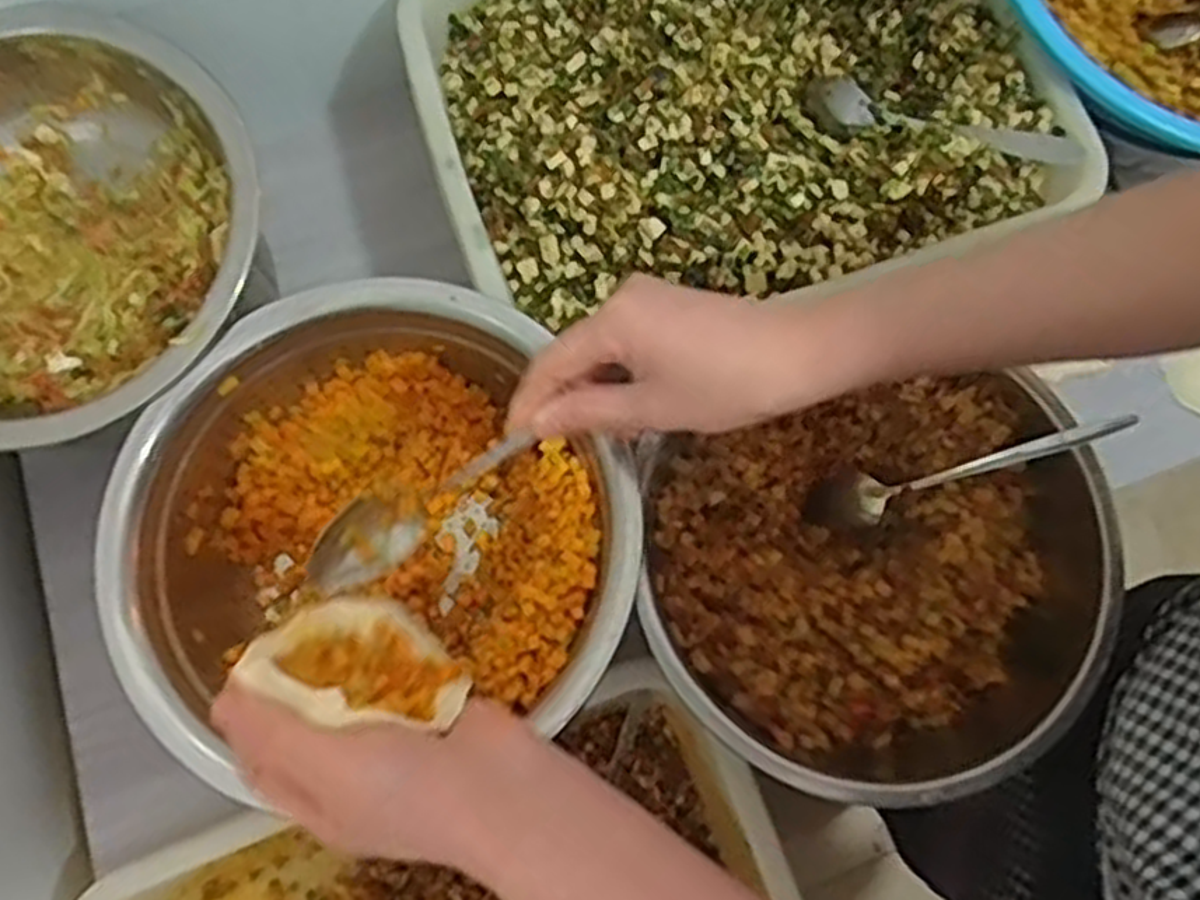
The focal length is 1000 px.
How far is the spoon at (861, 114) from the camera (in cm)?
62.2
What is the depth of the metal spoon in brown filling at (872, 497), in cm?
60.3
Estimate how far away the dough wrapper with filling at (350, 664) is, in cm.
44.8
